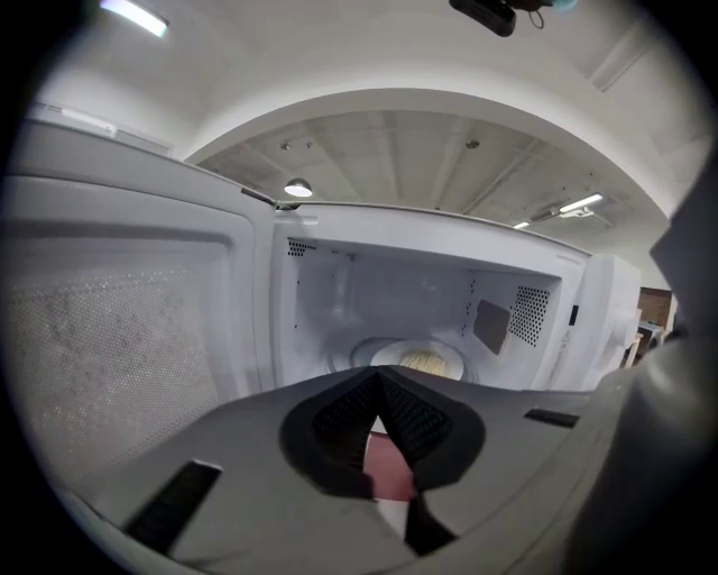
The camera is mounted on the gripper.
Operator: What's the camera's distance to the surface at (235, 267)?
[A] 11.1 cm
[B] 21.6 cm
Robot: [A] 11.1 cm
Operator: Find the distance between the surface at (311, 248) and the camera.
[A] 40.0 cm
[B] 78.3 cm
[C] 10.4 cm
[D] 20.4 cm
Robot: [D] 20.4 cm
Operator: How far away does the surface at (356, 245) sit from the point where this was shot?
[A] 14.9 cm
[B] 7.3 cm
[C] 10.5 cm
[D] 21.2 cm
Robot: [A] 14.9 cm
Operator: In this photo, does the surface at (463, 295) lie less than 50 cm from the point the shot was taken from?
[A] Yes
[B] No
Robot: [A] Yes
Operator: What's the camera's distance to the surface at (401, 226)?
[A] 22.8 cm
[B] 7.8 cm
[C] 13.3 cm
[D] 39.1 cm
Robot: [C] 13.3 cm
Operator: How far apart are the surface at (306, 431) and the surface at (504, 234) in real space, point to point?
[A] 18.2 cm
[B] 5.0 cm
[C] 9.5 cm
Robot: [A] 18.2 cm
